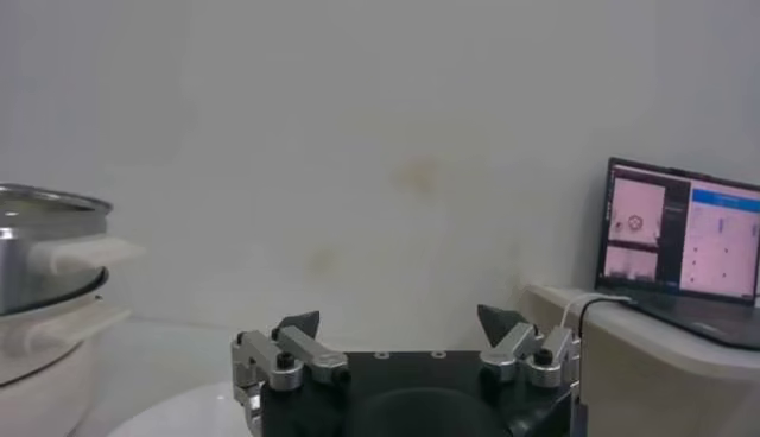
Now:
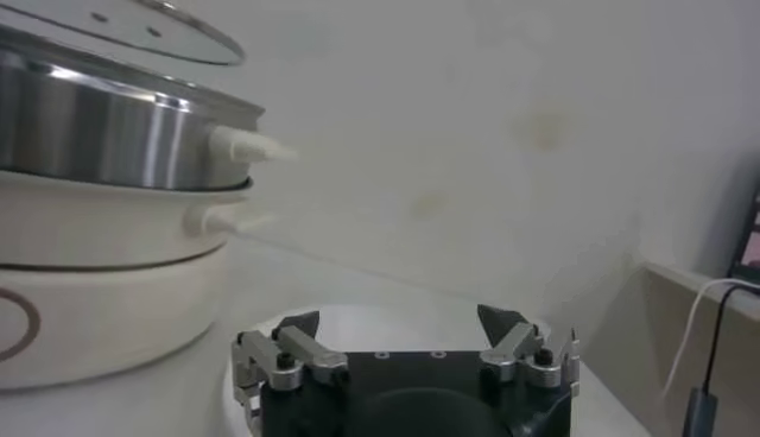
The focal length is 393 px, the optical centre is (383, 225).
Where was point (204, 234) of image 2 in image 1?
[30, 353]
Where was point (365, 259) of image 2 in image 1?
[267, 322]
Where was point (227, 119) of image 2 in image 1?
[50, 234]
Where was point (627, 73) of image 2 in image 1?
[483, 120]
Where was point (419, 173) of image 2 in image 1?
[309, 232]
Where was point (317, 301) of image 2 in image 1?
[206, 379]
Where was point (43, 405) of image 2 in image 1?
out of view
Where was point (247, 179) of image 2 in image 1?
[100, 276]
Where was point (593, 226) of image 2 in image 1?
[477, 259]
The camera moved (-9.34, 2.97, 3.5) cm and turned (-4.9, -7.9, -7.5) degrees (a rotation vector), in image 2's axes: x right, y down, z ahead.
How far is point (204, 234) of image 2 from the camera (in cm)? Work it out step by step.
Same point in image 1: (30, 353)
Lens distortion: small
Corrected for the turn = (30, 353) rotated by (4.9, 7.9, 7.5) degrees = (113, 268)
Parallax in x = 113 - 204 = -91 px
Pixels from centre = 113 - 383 = -270 px
Depth = (focal length * move right - pixels from centre * move ahead) / parallax = (393 * (-9.34) - (-270) * 3.5) / (-91) = (-3670.62 - (-945)) / (-91) = -2725.62 / (-91) = 30.0 cm
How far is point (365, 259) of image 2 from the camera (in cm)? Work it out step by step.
Same point in image 1: (267, 322)
Lens distortion: small
Corrected for the turn = (267, 322) rotated by (4.9, 7.9, 7.5) degrees = (316, 273)
Parallax in x = 316 - 365 = -49 px
Pixels from centre = 316 - 383 = -67 px
Depth = (focal length * move right - pixels from centre * move ahead) / parallax = (393 * (-9.34) - (-67) * 3.5) / (-49) = (-3670.62 - (-234.5)) / (-49) = -3436.12 / (-49) = 70.1 cm
